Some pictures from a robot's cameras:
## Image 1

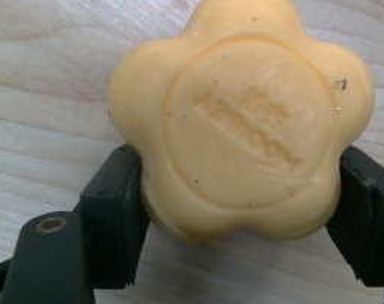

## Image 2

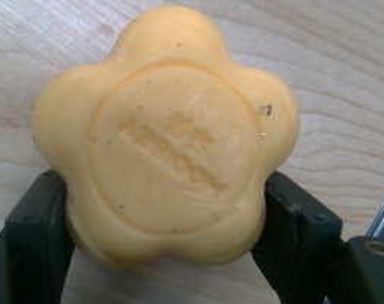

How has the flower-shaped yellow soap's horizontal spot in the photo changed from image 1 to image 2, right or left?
left
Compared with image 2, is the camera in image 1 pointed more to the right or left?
left
